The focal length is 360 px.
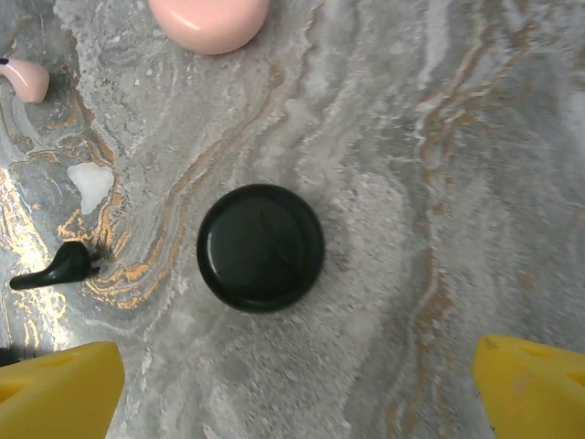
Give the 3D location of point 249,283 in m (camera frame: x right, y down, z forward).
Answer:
(-0.016, 0.023, 0.130)

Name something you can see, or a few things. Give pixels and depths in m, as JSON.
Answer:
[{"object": "marble table", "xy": [438, 138], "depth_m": 0.158}, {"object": "black earbud", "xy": [55, 268], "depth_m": 0.133}, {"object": "pink charging case", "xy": [207, 18], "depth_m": 0.138}, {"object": "black charging case", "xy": [261, 247], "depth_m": 0.132}]

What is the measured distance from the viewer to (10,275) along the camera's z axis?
14.3cm

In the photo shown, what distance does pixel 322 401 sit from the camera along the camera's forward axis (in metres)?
0.14

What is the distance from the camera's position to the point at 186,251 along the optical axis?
0.485 feet

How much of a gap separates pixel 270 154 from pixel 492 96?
105mm

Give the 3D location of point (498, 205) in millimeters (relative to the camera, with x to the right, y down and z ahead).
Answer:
(90, -6, 156)

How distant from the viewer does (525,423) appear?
0.07 meters

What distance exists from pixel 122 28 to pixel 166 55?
0.90 inches

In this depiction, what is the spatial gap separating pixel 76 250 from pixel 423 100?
0.520ft

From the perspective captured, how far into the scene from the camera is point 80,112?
0.496ft

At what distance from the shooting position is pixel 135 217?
0.486 feet

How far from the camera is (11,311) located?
142 mm

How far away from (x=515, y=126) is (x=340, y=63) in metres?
0.08

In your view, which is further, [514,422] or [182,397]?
[182,397]

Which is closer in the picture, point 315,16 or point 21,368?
point 21,368

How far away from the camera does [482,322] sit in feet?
0.49

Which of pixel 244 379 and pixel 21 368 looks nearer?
pixel 21 368
